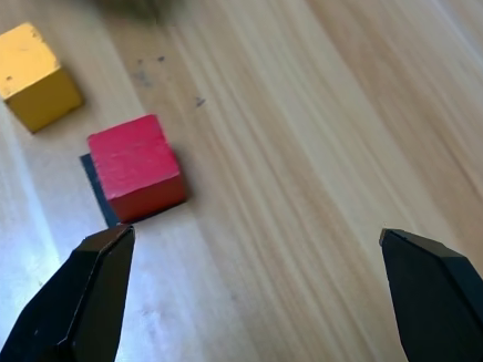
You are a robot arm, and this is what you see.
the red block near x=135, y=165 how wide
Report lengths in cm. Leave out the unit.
4.1
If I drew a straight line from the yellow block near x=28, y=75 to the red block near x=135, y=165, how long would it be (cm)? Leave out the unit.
8.4
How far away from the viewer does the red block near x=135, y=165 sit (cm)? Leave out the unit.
22.7
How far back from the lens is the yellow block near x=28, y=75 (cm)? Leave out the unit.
24.4
